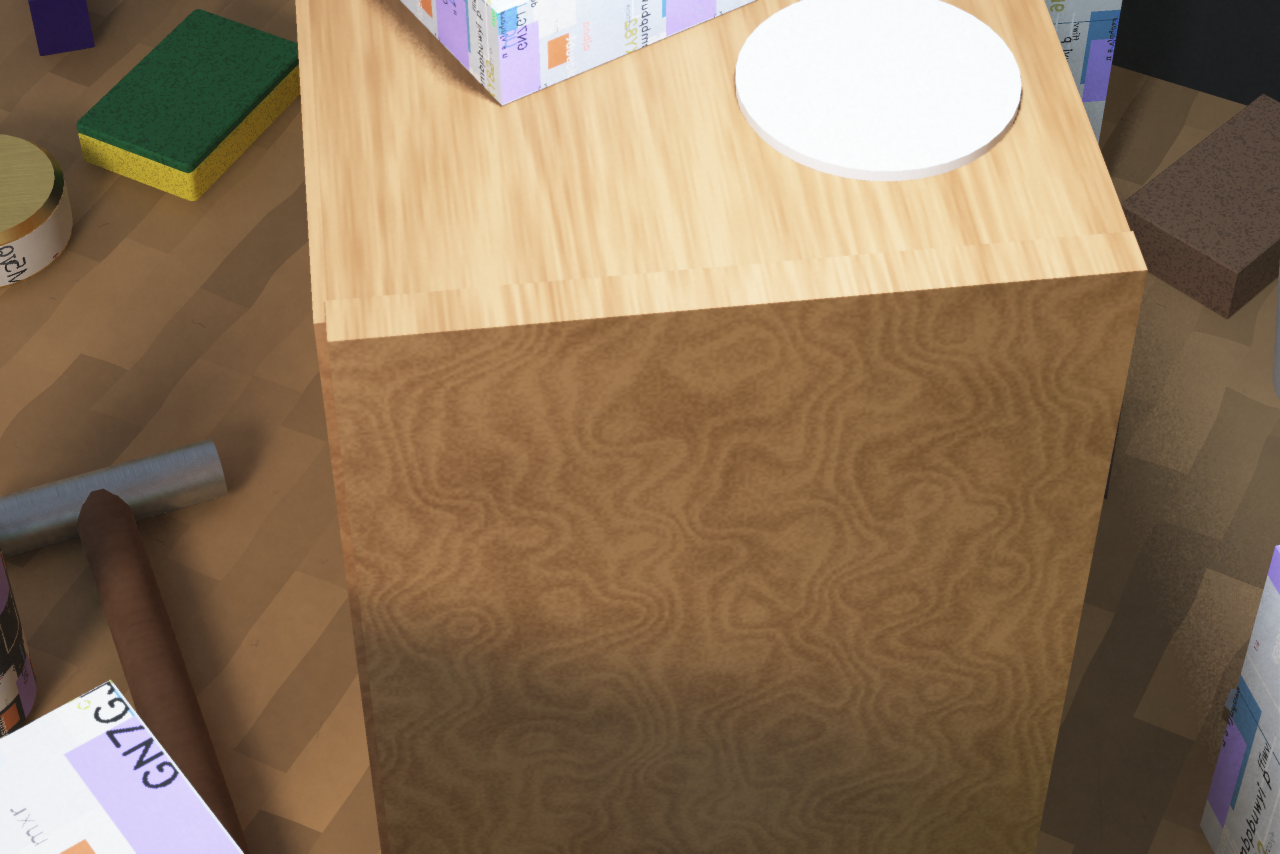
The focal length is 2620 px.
Comparing how far the spot at pixel <359, 745> and the box at <1216, 213> are from the camera, the nearer is the spot at pixel <359, 745>.
Comparing how far the spot at pixel <1134, 361> and the coaster at <878, 87> are from the camera, the nearer is the coaster at <878, 87>.
Comparing how far the spot at pixel <1118, 155> and the spot at pixel <425, 201> are from the camera, the nearer is the spot at pixel <425, 201>.
